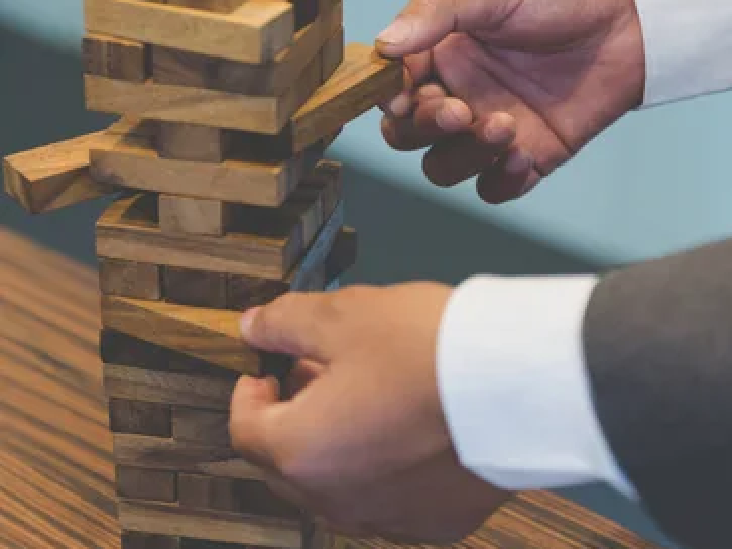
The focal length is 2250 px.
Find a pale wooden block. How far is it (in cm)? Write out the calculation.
Location: (194, 25)
Opposite edges: (85, 15), (293, 35)
Apparent span = √((293 − 85)² + (35 − 15)²) = 209 px
Physical span ≈ 7.5 cm
Depth = focal length × physical span / apparent span = 2250 × 7.5 / 209 = 80.7 cm
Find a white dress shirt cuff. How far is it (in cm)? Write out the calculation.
Location: (523, 384)
Opposite edges: (493, 277), (551, 487)
Apparent span = √((551 − 493)² + (487 − 277)²) = 218 px
Physical span ≈ 7.2 cm
Depth = focal length × physical span / apparent span = 2250 × 7.2 / 218 = 74.3 cm
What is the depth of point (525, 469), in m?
0.75
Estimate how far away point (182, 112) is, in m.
0.83
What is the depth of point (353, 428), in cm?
76.4
